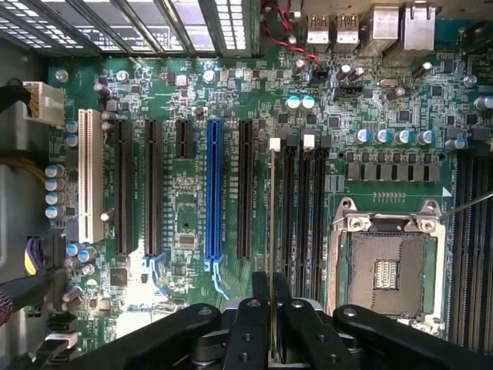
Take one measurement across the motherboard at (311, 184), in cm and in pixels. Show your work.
Actual span ≈ 27.1 cm
Opposite edges: (47, 196), (456, 178)
Span in pixels = √((456 - 47)² + (196 - 178)²) = 409 px
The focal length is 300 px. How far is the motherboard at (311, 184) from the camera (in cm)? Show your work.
Depth = focal length × actual span / span in pixels = 300 × 27.1 / 409 = 19.9 cm
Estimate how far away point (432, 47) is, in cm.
16.7
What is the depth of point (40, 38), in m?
0.177
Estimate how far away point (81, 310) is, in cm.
21.1
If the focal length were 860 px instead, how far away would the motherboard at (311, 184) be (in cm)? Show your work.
Depth = focal length × actual span / span in pixels = 860 × 27.1 / 409 = 57.0 cm
